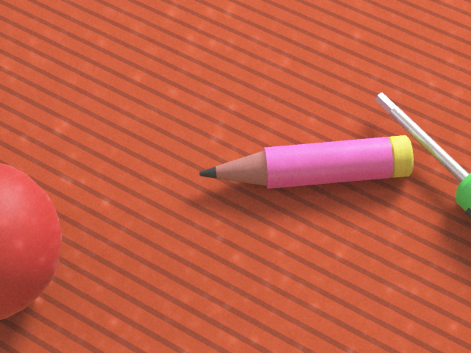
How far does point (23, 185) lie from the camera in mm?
347

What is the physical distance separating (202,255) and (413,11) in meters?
0.17

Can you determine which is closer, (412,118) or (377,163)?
(377,163)

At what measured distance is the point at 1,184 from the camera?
1.118 ft

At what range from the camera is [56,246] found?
0.35 meters

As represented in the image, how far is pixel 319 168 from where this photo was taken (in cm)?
39.0

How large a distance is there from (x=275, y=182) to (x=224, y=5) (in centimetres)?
11.4

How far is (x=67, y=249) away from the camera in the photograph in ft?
1.27

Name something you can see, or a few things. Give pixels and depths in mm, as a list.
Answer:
- marker (321, 163): 390 mm

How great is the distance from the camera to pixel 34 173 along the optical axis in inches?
16.08

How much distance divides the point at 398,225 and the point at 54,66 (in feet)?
0.59

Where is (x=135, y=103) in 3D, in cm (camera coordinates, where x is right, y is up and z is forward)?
(-4.7, 3.4, 42.8)

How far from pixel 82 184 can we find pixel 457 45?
0.627 ft

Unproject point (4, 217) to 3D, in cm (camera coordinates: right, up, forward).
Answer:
(-8.4, -1.5, 33.3)

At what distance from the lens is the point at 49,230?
0.35 metres

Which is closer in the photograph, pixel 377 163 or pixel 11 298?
pixel 11 298

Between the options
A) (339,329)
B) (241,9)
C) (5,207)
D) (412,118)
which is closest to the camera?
(5,207)

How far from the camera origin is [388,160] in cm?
39.1
